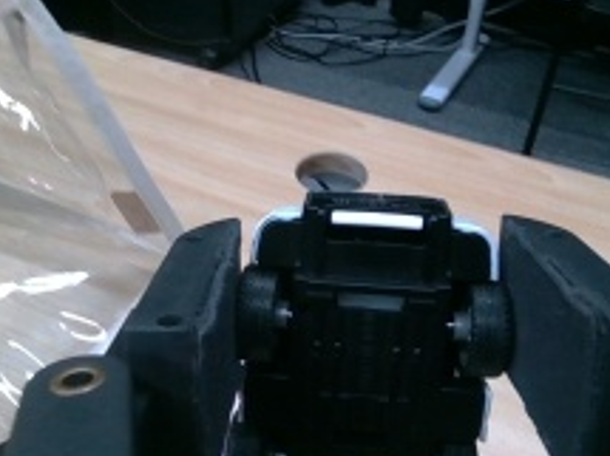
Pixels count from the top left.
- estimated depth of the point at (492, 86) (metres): 1.784
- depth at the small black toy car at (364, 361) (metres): 0.093
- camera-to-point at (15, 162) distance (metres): 0.419
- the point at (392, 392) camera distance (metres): 0.094
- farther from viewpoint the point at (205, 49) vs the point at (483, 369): point at (205, 49)
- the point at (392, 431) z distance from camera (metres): 0.096
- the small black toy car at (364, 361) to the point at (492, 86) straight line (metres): 1.828
